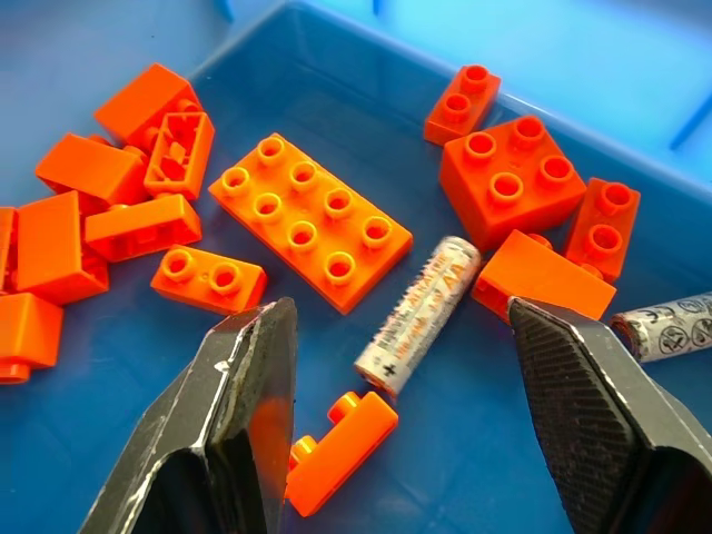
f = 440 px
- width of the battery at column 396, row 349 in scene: 0.5 in
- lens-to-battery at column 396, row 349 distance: 4.5 in
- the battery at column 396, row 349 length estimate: 1.9 in
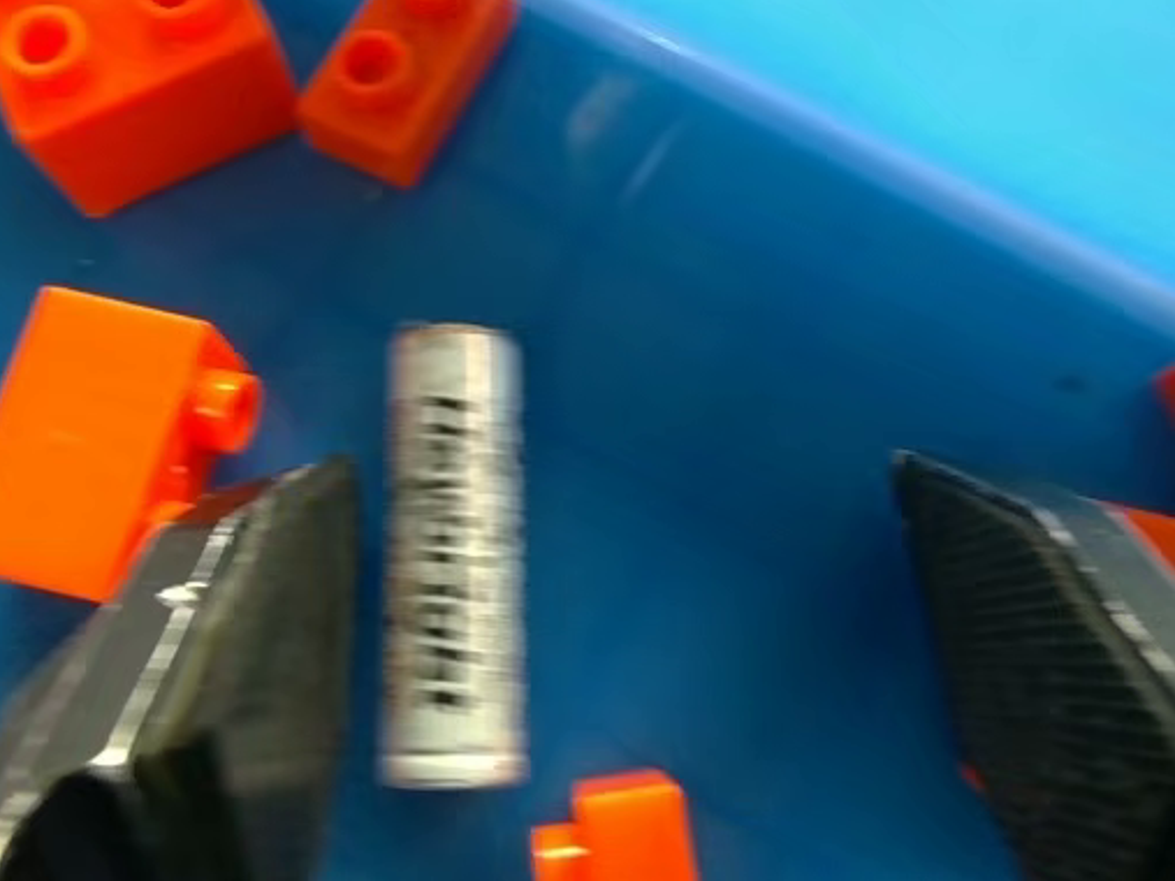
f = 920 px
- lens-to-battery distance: 3.7 in
